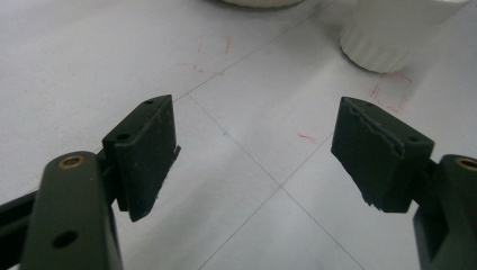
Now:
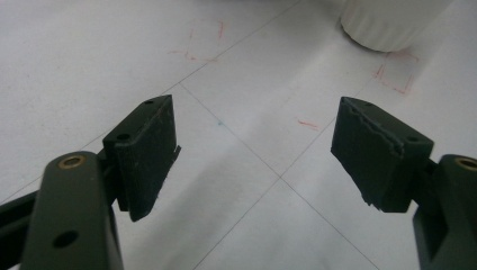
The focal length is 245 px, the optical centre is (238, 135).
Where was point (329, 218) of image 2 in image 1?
[325, 227]
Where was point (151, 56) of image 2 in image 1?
[161, 68]
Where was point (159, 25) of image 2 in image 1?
[169, 38]
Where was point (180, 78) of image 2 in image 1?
[188, 89]
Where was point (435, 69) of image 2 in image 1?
[427, 90]
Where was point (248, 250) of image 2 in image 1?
[248, 255]
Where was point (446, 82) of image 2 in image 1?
[436, 103]
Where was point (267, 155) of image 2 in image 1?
[268, 165]
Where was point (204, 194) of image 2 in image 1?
[208, 200]
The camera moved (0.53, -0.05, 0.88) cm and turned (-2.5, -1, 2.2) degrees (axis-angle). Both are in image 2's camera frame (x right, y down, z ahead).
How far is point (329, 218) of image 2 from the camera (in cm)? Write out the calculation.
Same point in image 1: (325, 227)
Lens distortion: small
Without the rotation = (325, 227) rotated by (2.5, 1, -2.2) degrees = (332, 212)
Parallax in y = 212 - 218 = -6 px, too small to triangulate
Depth: about 13.6 cm
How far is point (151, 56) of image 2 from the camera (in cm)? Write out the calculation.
Same point in image 1: (161, 68)
Lens distortion: small
Without the rotation = (161, 68) rotated by (2.5, 1, -2.2) degrees = (162, 60)
Parallax in x = 162 - 151 = 11 px
Pixels from centre = 162 - 238 = -76 px
Depth = (focal length * move right - pixels from centre * move ahead) / parallax = (245 * 0.53 - (-76) * 0.88) / 11 = (129.85 - (-66.88)) / 11 = 196.73 / 11 = 17.9 cm
